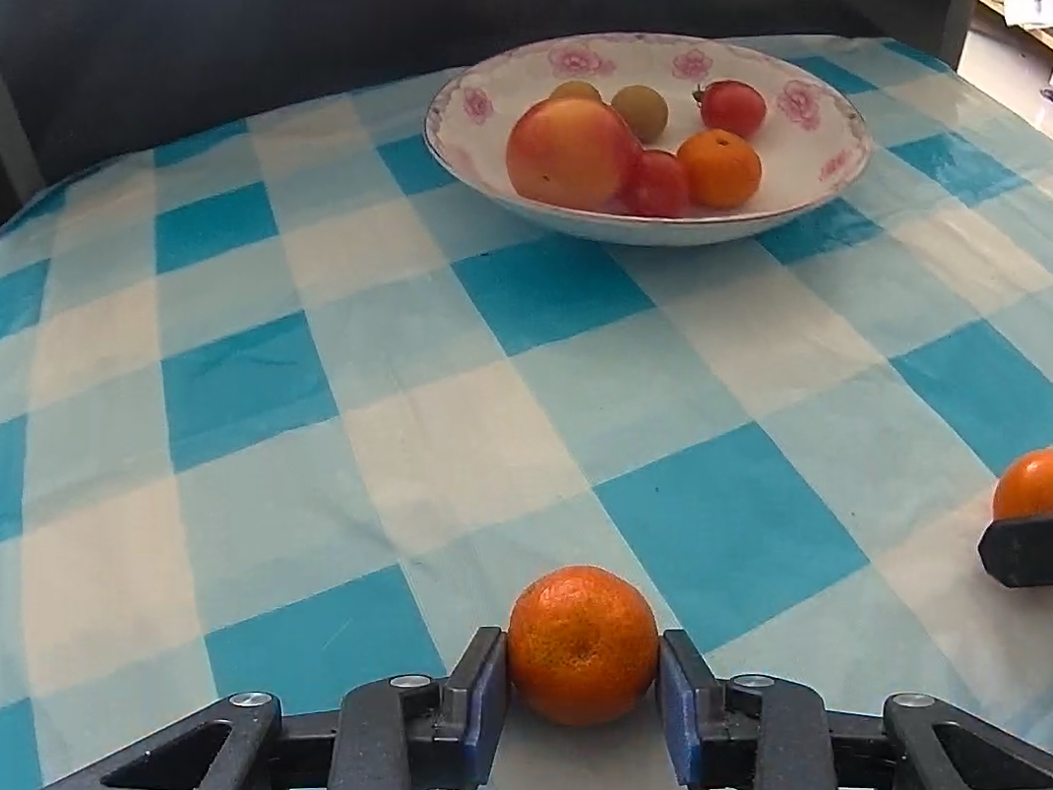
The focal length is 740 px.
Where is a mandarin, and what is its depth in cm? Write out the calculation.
Position in the image: (583, 644)
Edge pixels: (583, 565), (583, 727)
Span in the image = 727 - 565 = 162 px
Physical span ≈ 3.2 cm
Depth = focal length × physical span / span in the image = 740 × 3.2 / 162 = 14.6 cm
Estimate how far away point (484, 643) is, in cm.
13.8
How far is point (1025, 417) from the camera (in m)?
0.214
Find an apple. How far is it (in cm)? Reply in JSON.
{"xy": [569, 150], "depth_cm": 21.8}
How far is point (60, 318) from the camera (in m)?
0.238
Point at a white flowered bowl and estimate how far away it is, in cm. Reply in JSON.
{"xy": [825, 100], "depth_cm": 28.4}
